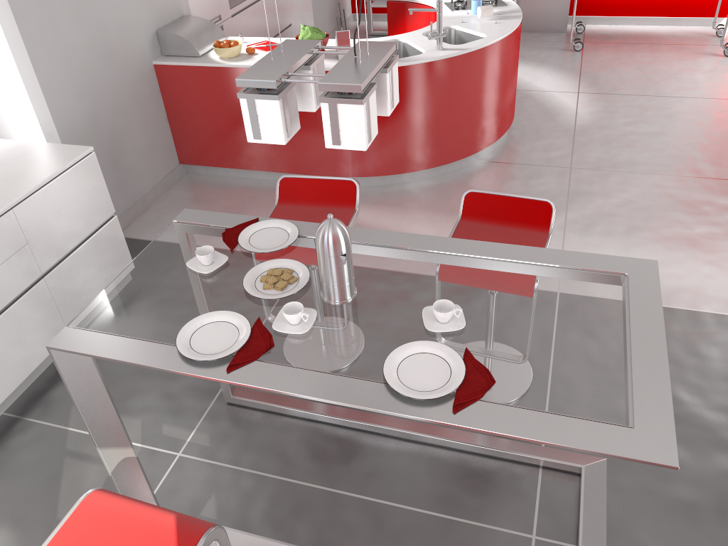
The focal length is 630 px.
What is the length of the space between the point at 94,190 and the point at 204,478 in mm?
1662

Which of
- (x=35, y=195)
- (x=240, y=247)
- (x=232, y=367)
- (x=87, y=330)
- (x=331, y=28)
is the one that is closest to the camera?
(x=232, y=367)

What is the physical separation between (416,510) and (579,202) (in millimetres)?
2545

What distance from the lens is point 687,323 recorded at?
3.19 m

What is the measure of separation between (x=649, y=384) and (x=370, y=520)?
1.28 meters

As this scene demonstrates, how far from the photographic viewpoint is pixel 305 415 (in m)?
2.83

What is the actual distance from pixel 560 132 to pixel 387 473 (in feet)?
11.5

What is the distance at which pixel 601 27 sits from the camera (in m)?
7.26

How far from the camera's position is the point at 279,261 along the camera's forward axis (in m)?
2.09

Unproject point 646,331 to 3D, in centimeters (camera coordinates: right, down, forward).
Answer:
(77, 16, 172)

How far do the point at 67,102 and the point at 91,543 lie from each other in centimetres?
289

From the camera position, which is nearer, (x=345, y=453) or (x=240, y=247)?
(x=240, y=247)

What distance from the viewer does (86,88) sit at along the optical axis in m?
3.84

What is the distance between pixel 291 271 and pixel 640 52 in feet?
19.2

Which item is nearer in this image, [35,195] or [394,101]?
[394,101]

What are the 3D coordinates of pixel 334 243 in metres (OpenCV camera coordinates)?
(-0.08, -0.08, 1.79)

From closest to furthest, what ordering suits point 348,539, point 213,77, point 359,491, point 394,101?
point 394,101, point 348,539, point 359,491, point 213,77

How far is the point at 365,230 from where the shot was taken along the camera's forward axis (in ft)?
7.33

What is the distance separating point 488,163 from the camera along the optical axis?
4737 mm

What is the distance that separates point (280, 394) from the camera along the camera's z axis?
9.78 feet

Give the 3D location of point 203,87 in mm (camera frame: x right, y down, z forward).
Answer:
(-1121, -1295, 4409)

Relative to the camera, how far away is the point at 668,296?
3.37 metres
